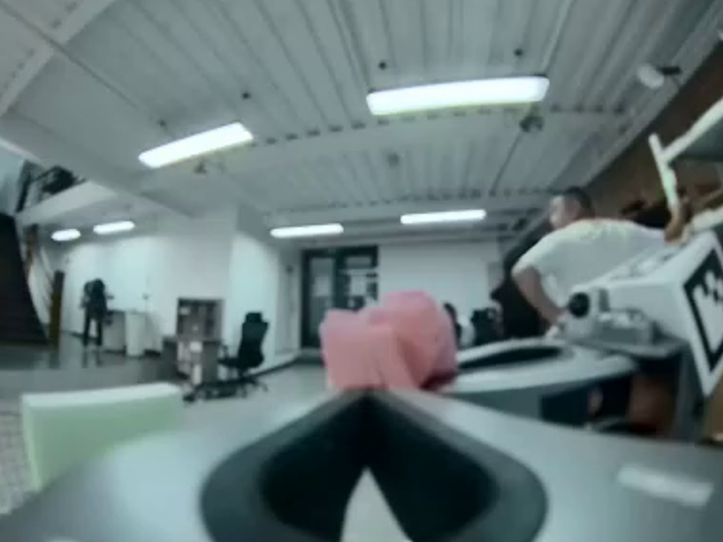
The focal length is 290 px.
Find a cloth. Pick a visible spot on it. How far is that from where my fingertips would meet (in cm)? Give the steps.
Where the fingertips would meet: pixel (380, 377), depth ~ 11.0 cm
Cloth: pixel (388, 342), depth ~ 12.5 cm
Forward = object depth - fingertip depth = 12.5 - 11.0 = 1.5 cm
Right of the fingertips ~ 0.4 cm
Down from the fingertips ~ -1.0 cm
Total distance = sqrt(forward**2 + right**2 + down**2) = sqrt(1.5**2 + 0.4**2 + (-1.0)**2) = 1.8 cm
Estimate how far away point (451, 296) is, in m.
5.168
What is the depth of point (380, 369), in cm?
12.3
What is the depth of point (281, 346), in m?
5.216
